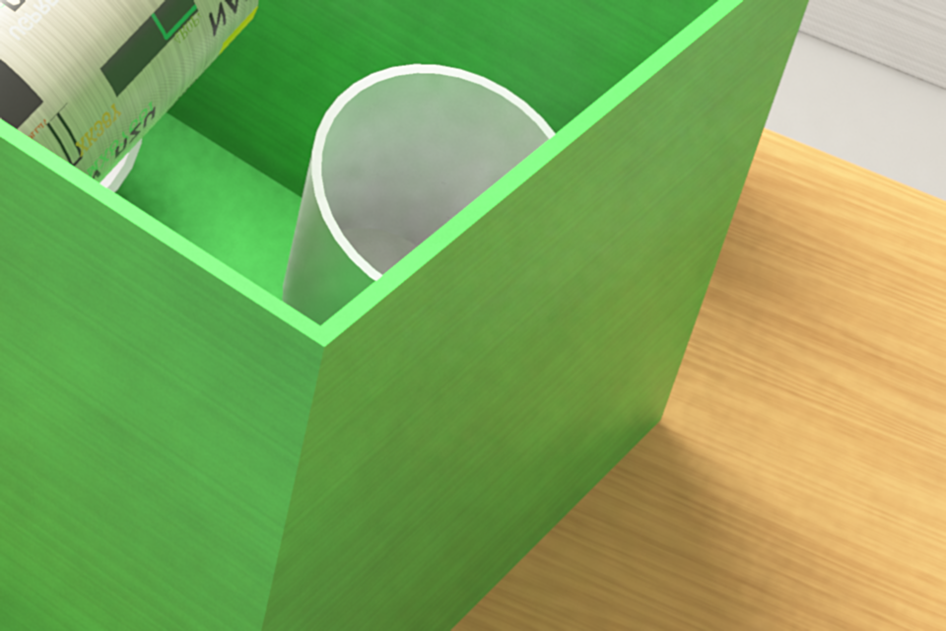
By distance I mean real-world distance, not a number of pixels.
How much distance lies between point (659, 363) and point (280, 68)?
18.2cm

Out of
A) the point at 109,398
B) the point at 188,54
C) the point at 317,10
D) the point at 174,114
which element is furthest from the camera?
the point at 174,114

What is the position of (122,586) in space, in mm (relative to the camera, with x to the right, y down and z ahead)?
(-96, 74, 731)

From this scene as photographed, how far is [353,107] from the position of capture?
84.3cm

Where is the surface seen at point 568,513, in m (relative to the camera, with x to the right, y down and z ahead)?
(0.033, 0.068, 0.913)

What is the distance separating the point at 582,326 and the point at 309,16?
0.659 ft

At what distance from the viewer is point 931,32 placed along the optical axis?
2610 mm

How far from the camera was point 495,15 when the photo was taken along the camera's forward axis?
898 mm

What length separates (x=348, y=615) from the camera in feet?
2.501

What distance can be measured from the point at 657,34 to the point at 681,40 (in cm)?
11.4

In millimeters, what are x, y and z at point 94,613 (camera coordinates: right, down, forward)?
(-106, 84, 746)

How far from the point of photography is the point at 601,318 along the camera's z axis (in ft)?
2.691

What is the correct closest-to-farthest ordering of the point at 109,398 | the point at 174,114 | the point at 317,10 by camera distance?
the point at 109,398
the point at 317,10
the point at 174,114

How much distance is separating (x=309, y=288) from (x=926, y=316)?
286 millimetres

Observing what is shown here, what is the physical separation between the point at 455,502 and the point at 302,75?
0.231 metres

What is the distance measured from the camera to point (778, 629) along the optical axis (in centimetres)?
89.4

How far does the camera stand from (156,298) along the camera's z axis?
0.659 m

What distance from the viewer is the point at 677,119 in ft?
2.546

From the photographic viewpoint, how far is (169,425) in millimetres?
682

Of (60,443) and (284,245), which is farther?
(284,245)

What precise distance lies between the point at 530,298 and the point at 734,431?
9.02 inches

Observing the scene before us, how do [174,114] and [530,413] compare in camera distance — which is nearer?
[530,413]
